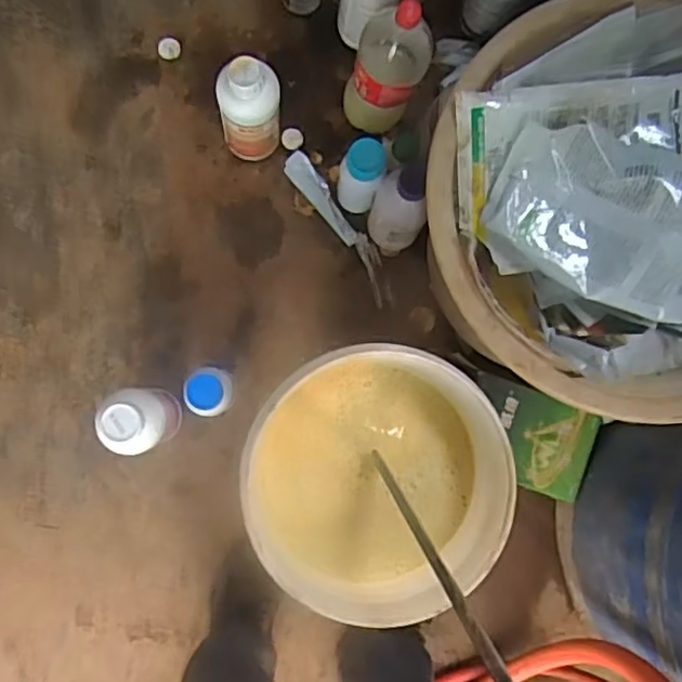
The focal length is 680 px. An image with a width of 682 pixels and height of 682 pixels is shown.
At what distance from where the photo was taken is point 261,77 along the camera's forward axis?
91.9 centimetres

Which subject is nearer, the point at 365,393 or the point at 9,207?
the point at 365,393

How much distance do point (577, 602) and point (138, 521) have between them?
2.350 ft

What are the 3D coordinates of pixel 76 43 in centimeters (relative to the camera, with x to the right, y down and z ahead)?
(-43.1, -48.4, 110.3)

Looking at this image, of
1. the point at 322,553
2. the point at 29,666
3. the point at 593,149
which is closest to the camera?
the point at 593,149

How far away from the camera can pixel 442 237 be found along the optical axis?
0.748 meters

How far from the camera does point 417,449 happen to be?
87.7 centimetres

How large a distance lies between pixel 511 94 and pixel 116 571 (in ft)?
2.894

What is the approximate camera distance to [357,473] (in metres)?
0.875

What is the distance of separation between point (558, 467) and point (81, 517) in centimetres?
74.3

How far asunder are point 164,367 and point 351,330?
0.309 metres

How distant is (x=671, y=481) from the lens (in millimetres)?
814

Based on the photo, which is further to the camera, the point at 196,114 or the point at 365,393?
the point at 196,114

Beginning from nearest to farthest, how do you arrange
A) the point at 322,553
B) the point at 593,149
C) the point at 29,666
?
1. the point at 593,149
2. the point at 322,553
3. the point at 29,666

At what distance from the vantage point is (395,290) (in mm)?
1124

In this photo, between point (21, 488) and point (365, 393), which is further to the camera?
point (21, 488)

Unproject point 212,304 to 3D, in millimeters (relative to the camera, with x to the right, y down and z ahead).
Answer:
(-207, -59, 1094)

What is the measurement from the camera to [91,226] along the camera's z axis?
42.78 inches

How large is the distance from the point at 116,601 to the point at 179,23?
0.934 meters

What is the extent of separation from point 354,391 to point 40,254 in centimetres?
57.4

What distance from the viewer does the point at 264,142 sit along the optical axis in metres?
1.085

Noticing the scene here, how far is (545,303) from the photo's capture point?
81.0 centimetres

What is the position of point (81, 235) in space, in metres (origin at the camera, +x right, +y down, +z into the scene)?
(-0.416, -0.169, 1.086)
